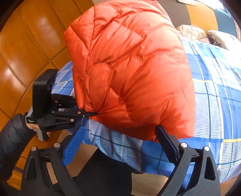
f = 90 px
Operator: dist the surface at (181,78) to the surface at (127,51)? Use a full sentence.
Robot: The segment joining the surface at (181,78) and the surface at (127,51) has a length of 91 mm.
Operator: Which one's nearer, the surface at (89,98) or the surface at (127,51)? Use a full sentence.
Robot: When the surface at (89,98) and the surface at (127,51) are compared by distance to the camera, the closer is the surface at (127,51).
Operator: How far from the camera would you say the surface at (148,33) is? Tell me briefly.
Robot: The camera depth at the surface at (148,33) is 120 mm.
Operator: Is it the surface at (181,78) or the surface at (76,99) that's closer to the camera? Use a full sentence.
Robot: Out of the surface at (181,78) and the surface at (76,99), closest to the camera is the surface at (181,78).
